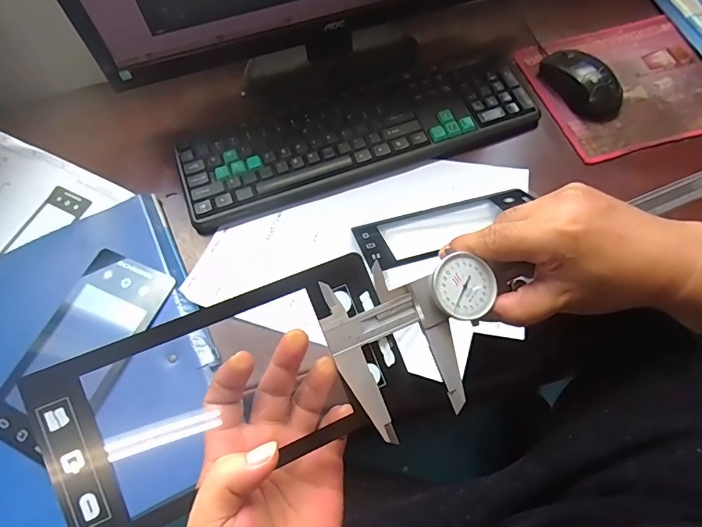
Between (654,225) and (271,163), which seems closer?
(654,225)

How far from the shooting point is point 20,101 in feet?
2.266

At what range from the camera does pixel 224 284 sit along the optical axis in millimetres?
477

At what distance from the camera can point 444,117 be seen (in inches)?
21.62

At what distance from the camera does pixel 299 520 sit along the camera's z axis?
0.263 m

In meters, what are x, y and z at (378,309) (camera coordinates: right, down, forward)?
(0.017, 0.029, 0.284)

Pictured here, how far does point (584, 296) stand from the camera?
0.903 feet

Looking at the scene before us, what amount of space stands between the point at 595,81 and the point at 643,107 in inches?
2.96

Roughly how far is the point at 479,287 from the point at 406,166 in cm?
28.2

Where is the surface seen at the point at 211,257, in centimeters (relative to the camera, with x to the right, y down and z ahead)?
(-15.3, -0.7, 49.6)

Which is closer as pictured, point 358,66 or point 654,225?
point 654,225

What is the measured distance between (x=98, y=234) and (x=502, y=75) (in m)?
0.517

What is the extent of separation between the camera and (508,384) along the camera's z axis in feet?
3.238

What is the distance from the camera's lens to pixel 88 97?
0.675 meters

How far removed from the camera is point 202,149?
21.31 inches

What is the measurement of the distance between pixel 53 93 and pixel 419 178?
59.7cm

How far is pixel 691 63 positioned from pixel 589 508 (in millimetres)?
565

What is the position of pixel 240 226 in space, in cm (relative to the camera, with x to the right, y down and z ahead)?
(-12.6, -4.2, 51.7)

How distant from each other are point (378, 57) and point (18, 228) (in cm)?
48.5

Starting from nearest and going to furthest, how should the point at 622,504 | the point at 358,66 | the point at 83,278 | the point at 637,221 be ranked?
the point at 637,221
the point at 622,504
the point at 83,278
the point at 358,66

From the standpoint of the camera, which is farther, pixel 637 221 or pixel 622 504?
pixel 622 504

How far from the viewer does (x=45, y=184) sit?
0.529 m

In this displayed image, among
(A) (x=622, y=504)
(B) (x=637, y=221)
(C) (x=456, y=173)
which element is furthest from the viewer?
(C) (x=456, y=173)
